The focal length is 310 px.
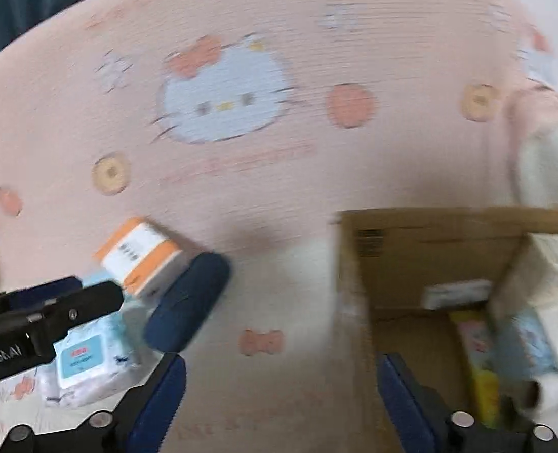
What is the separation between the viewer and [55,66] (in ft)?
1.03

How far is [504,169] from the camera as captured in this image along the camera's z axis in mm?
331

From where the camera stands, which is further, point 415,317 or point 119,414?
point 415,317

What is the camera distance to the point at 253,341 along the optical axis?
0.37m

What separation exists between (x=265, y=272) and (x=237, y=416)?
0.20 meters

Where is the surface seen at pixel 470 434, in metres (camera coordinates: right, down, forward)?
(0.050, 0.051, 0.055)

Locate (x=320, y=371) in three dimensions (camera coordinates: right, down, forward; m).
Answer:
(0.049, 0.167, 0.332)

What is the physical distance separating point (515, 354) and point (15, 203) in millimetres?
727

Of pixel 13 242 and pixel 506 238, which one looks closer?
pixel 506 238

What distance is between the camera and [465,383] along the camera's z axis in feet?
0.89

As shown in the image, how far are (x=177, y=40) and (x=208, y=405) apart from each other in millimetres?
446

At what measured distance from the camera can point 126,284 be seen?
0.35 metres

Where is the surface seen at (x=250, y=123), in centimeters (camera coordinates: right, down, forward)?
(-3.5, -13.0, 37.6)

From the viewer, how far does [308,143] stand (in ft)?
1.27

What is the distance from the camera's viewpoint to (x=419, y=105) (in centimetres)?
34.1

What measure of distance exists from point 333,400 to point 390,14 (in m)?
0.46

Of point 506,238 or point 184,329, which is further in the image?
point 184,329

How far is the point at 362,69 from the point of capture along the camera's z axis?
329 millimetres

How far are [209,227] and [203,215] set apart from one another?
20mm

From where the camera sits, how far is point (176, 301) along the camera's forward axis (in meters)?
0.38

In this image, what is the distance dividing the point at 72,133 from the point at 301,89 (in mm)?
320

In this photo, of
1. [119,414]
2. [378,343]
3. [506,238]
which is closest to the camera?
[119,414]

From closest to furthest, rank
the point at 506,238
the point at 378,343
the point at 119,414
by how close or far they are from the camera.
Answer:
the point at 119,414
the point at 506,238
the point at 378,343
